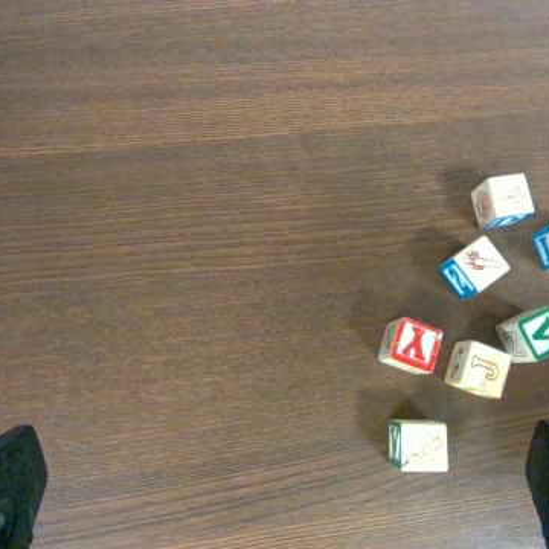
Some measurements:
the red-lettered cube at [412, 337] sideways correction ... Right: 8.2 cm.
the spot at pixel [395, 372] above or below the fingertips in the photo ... Above.
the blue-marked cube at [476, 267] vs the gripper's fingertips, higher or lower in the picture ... Higher.
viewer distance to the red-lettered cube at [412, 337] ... 33.1 cm.
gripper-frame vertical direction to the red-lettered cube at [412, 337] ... Down.
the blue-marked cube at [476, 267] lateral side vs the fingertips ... Right.
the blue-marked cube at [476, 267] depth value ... 34.7 cm.
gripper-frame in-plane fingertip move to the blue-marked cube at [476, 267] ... Right: 13.0 cm, down: 7.5 cm.
